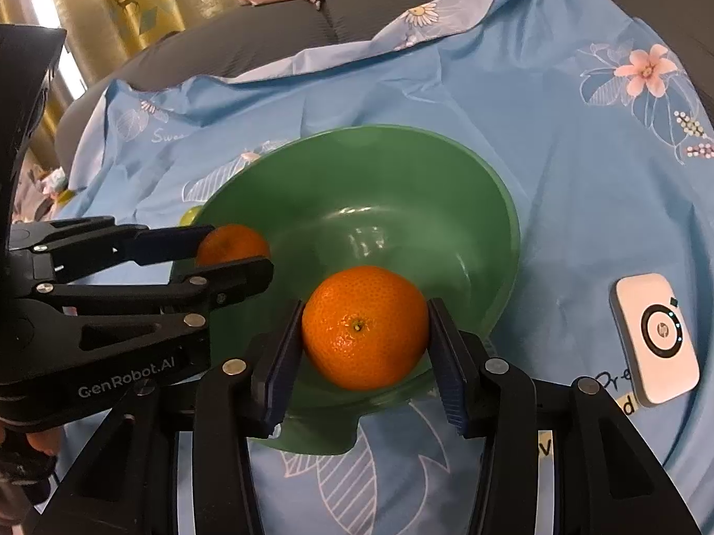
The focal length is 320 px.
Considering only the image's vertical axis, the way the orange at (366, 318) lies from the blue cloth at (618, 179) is down.
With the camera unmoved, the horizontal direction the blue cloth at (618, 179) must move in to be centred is left.
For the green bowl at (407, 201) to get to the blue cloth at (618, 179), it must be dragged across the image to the right.
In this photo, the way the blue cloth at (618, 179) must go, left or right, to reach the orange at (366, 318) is left.
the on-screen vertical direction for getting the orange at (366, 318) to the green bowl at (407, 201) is up
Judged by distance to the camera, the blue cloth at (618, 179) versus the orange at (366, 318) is farther.
